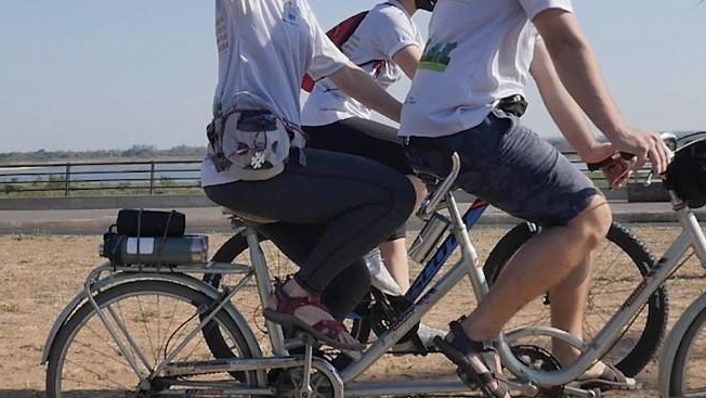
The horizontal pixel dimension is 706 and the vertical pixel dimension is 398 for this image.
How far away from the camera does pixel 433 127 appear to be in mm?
3524

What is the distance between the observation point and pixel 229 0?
3.59 meters

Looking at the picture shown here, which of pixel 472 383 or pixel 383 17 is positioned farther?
pixel 383 17

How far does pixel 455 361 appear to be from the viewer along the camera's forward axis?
11.7 ft

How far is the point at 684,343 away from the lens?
361cm

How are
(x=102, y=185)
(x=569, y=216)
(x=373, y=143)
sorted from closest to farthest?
(x=569, y=216) < (x=373, y=143) < (x=102, y=185)

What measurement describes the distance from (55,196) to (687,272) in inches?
1061

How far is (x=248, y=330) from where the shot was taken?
3765 mm

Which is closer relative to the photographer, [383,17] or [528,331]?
[528,331]

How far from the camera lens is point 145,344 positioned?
3.90 m

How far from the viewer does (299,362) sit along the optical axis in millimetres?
3704

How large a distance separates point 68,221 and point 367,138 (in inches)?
632

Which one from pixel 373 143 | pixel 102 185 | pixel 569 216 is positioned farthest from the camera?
pixel 102 185

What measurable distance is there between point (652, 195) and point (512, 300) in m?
17.2

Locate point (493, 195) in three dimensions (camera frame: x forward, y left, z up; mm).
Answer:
(3535, -436, 11)

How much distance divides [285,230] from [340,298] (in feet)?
1.03

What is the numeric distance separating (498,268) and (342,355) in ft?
2.46

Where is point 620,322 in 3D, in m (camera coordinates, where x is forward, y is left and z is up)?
(3.69, -0.86, -0.40)

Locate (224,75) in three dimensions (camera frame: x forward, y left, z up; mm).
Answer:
(3708, 423, 407)

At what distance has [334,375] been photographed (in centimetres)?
366

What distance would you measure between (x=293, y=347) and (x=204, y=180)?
62 cm

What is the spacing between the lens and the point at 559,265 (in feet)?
11.5

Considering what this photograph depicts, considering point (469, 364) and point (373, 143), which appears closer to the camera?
point (469, 364)
